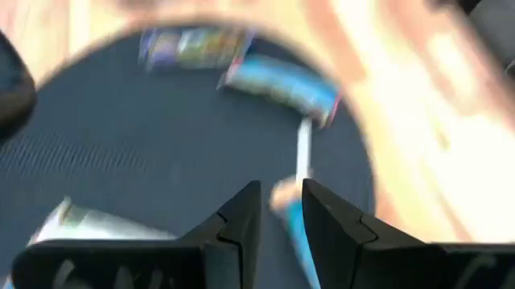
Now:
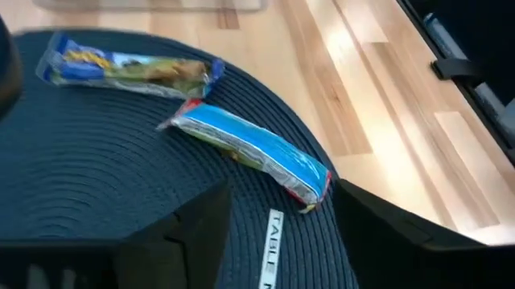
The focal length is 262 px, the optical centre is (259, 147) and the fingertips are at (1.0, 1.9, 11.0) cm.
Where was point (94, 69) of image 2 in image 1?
[169, 54]
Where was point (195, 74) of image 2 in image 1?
[234, 43]
